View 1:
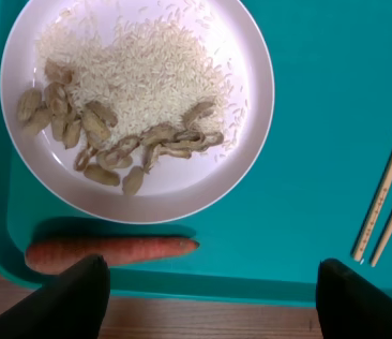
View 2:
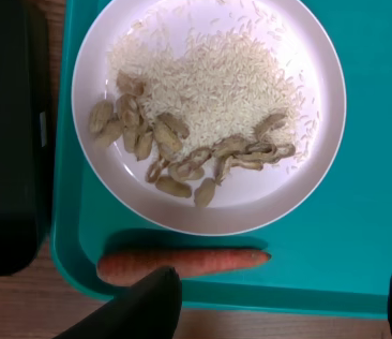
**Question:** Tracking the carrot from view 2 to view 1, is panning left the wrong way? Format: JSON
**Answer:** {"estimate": "no"}

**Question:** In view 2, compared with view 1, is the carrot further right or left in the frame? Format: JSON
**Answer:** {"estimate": "right"}

